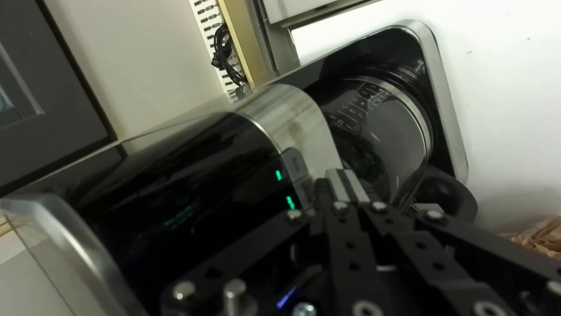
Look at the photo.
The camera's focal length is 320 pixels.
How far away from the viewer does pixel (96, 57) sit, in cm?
about 45.8 cm
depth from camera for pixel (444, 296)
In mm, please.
about 77 mm
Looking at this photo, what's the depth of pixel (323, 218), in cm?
about 12.5 cm
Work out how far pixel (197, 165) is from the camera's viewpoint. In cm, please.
about 15.5 cm
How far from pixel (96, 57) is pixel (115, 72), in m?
about 0.032 m
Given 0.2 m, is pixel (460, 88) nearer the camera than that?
nope
